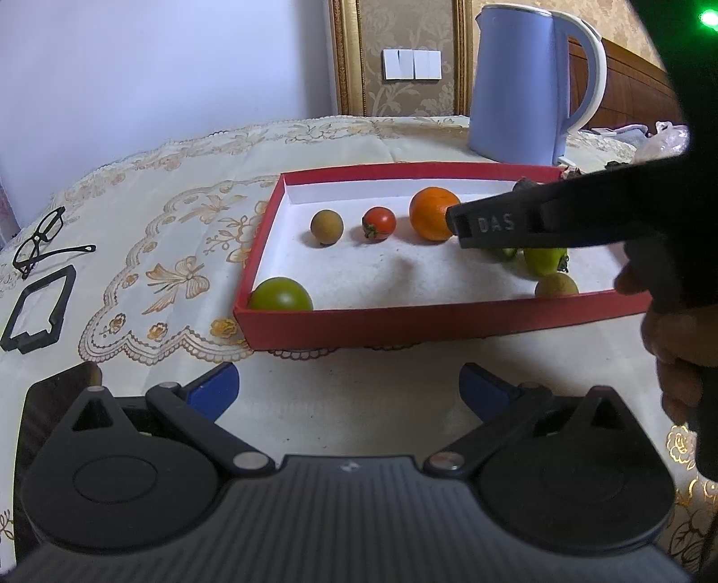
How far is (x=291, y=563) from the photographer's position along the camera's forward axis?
0.04m

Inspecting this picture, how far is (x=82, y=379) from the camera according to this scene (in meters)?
0.16

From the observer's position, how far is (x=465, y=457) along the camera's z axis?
61 mm

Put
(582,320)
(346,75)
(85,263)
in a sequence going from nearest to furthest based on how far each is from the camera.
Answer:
(582,320) < (85,263) < (346,75)

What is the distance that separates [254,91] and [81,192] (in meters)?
0.55

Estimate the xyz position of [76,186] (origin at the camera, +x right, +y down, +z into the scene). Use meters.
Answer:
(-0.582, -0.207, 0.518)

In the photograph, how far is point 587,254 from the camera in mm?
238

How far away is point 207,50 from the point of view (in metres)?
0.69

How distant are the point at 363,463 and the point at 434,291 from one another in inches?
6.58

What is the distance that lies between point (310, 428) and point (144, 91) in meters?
1.00

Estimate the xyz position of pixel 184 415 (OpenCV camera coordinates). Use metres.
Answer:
(-0.044, 0.035, 0.076)

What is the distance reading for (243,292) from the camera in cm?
18.3

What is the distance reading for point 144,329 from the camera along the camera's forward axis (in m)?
0.20

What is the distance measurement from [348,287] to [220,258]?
11.3 centimetres

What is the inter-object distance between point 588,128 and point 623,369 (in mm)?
1201

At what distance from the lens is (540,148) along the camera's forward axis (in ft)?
1.21

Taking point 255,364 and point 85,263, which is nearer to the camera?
point 255,364

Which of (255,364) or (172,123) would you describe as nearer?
(255,364)

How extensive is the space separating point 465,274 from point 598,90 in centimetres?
32.7

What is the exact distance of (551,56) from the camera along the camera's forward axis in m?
0.29

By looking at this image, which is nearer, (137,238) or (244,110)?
(137,238)

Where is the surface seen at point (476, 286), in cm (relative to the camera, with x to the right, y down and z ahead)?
(8.7, 0.2, 21.7)

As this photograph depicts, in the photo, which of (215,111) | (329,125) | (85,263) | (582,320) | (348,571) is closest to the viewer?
(348,571)
